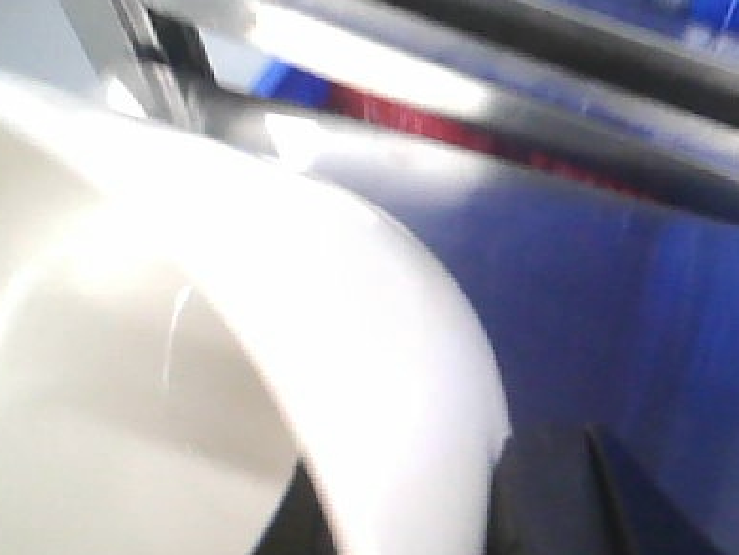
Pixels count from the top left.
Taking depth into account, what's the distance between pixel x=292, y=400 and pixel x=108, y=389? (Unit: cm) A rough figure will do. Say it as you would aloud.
Eleven centimetres
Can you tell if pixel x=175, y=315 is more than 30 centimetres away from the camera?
No
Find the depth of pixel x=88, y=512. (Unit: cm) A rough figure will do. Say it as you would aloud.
Nineteen centimetres
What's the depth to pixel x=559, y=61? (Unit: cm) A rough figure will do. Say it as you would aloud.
Fifty-three centimetres
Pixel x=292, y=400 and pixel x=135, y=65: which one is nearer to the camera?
Pixel x=292, y=400
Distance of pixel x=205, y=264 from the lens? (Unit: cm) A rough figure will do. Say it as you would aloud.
Ten centimetres
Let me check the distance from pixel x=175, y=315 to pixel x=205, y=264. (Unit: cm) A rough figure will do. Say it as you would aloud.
Nine centimetres
